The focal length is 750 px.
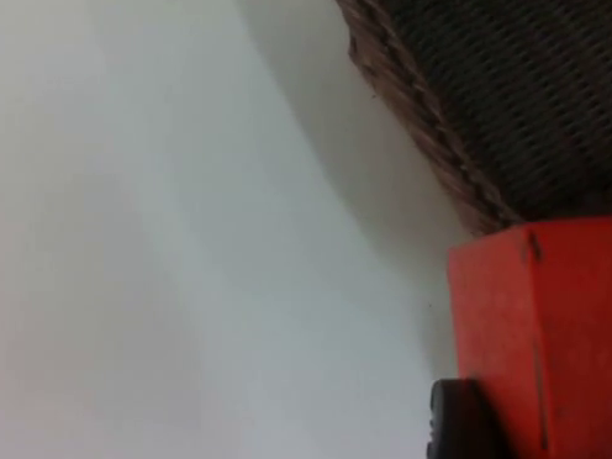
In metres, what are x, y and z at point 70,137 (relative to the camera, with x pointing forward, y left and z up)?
(0.355, 0.107, 0.042)

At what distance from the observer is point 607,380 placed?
0.083 m

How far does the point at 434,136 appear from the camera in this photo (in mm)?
303

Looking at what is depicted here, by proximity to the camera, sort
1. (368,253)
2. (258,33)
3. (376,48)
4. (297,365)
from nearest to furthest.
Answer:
(376,48) → (297,365) → (368,253) → (258,33)

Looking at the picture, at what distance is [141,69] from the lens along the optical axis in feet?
1.221

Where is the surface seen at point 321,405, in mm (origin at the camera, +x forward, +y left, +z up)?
(330, -7, -77)

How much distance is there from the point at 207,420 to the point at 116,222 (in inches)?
3.80

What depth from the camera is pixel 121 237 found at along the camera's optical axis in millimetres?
343

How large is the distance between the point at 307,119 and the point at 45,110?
12.2cm

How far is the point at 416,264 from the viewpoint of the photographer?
359 millimetres

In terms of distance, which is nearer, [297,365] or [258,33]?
[297,365]

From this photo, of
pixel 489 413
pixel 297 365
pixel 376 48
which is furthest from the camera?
pixel 297 365

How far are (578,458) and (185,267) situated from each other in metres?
0.273

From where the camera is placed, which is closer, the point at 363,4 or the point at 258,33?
the point at 363,4

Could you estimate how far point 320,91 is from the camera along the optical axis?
38.3 centimetres

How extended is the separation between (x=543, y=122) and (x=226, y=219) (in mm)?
166

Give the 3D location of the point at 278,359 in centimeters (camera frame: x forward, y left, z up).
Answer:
(33.4, 1.2, -5.7)

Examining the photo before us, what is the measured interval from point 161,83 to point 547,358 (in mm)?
315

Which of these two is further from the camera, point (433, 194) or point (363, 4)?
point (433, 194)

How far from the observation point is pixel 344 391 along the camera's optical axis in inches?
13.12

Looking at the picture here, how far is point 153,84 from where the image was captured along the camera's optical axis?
1.215 feet

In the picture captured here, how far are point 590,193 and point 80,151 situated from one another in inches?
9.50

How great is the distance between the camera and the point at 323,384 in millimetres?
333
